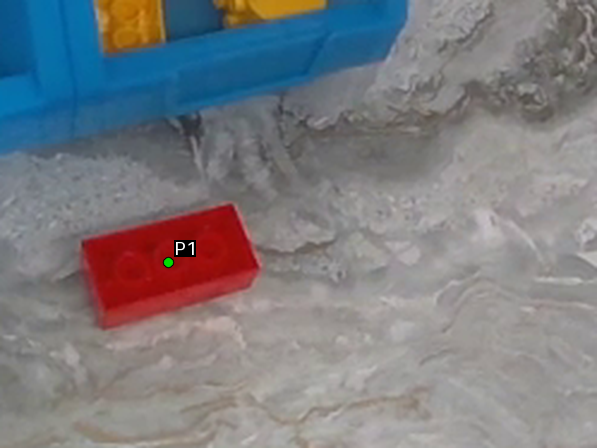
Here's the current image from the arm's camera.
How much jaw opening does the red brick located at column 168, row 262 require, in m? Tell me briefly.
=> Just about 0.036 metres.
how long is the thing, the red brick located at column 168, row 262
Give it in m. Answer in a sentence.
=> I make the red brick located at column 168, row 262 about 0.065 metres.
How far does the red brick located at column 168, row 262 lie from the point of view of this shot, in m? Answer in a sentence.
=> It's roughly 0.369 metres from the lens.
